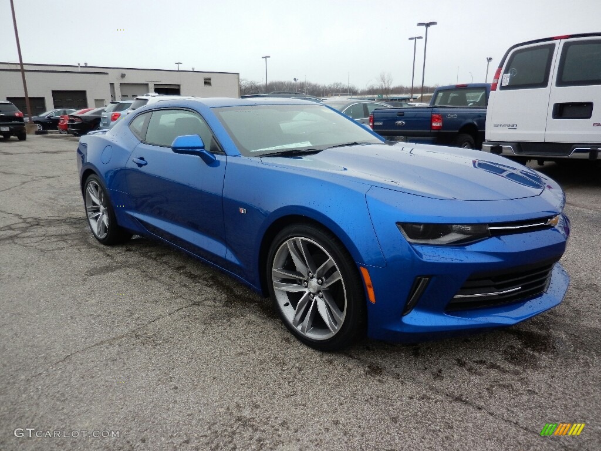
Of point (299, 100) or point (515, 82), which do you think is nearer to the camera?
point (299, 100)

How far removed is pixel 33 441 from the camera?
1933mm

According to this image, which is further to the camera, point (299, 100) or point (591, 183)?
point (591, 183)

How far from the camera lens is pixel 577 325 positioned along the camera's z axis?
2773 millimetres

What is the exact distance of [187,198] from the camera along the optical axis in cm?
329

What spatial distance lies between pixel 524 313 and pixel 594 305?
1115 mm

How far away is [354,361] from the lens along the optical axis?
2.47 metres

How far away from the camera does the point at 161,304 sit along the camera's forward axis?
3.24m

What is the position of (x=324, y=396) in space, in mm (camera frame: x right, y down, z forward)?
(116, 838, 2191)

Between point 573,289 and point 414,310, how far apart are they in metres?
1.81

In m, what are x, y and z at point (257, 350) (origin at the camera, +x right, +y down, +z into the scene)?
(-0.25, 0.73, 2.62)

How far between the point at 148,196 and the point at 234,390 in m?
2.06

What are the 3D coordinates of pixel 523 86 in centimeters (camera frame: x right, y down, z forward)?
(338, -210, 679)

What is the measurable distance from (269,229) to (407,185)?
856 millimetres

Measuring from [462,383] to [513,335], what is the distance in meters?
0.66

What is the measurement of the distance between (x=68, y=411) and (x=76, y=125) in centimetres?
1963

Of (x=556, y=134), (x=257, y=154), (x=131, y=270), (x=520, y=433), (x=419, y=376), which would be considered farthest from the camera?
(x=556, y=134)

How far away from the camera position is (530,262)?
2.24 meters

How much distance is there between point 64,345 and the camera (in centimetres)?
270

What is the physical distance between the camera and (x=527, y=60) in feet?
22.2

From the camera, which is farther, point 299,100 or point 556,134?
point 556,134

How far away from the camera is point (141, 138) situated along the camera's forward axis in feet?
13.1

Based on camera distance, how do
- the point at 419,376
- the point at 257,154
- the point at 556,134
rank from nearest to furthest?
the point at 419,376 < the point at 257,154 < the point at 556,134
